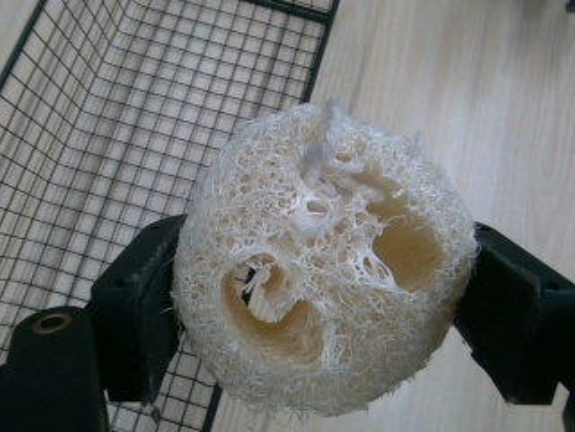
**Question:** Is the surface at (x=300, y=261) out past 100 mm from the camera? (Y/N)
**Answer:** N

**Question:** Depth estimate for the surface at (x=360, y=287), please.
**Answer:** around 73 mm

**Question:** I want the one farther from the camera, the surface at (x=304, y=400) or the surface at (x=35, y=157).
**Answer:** the surface at (x=35, y=157)

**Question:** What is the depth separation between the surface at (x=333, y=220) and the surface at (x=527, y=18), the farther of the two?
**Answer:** around 232 mm

